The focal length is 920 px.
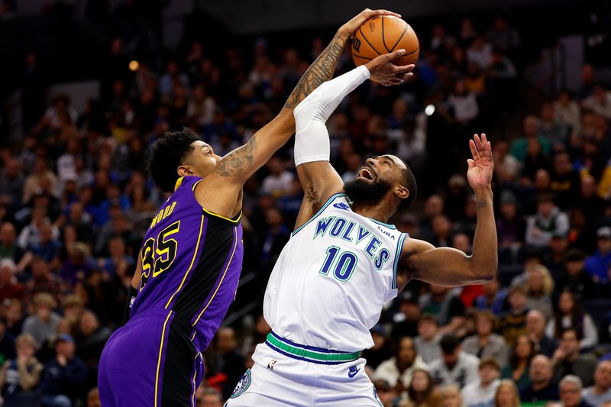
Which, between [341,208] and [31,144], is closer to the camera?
[341,208]

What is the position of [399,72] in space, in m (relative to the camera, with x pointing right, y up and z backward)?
(0.56, 0.79, -5.51)

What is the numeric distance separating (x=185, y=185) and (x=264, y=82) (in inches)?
508

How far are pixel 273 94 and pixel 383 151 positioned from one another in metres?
3.73

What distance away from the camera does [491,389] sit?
30.6ft

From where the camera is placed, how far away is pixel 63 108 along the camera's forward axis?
1858 cm

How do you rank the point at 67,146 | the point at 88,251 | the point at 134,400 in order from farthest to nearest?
the point at 67,146, the point at 88,251, the point at 134,400

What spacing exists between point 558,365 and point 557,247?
226 centimetres

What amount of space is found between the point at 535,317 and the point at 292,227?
4607 millimetres

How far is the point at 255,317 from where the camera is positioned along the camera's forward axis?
12.9 metres

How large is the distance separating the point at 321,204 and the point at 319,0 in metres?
15.8

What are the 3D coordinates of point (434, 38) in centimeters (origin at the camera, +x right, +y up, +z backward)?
(246, 315, -1752)

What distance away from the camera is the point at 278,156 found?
15.4 metres

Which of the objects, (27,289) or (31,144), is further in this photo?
(31,144)

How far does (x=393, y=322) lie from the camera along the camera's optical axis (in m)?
11.4

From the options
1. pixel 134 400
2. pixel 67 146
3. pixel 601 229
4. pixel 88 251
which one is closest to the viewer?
pixel 134 400

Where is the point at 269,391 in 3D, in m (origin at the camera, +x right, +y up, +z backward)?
(-0.19, -0.96, -4.69)

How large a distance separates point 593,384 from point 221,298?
5797 millimetres

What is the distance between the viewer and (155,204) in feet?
48.0

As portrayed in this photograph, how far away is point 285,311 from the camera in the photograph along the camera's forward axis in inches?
189

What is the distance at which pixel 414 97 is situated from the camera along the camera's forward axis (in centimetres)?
1605

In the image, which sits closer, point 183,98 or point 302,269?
point 302,269

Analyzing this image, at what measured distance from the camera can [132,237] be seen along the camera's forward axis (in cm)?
1341
